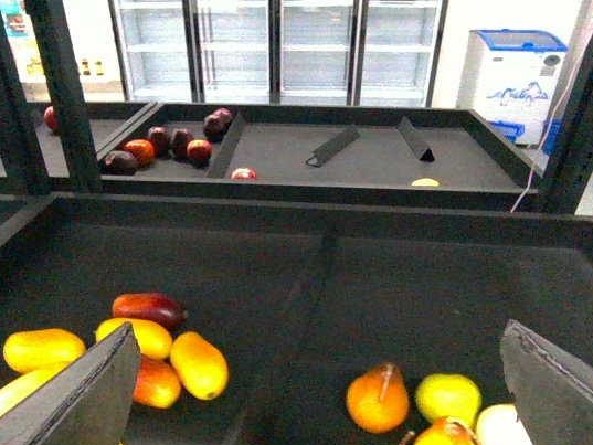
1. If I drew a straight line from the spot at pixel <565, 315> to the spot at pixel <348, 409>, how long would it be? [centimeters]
About 44.5 centimetres.
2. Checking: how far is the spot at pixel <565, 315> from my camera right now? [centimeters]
About 75.6 centimetres.
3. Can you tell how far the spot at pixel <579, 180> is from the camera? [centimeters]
About 91.1 centimetres.
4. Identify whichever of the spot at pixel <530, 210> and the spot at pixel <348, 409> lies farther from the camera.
The spot at pixel <530, 210>.
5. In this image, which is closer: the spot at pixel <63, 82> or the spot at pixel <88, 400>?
The spot at pixel <88, 400>.
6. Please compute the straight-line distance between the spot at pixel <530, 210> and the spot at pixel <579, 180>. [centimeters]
About 10.9 centimetres.
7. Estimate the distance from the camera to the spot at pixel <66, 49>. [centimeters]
About 85.8 centimetres.
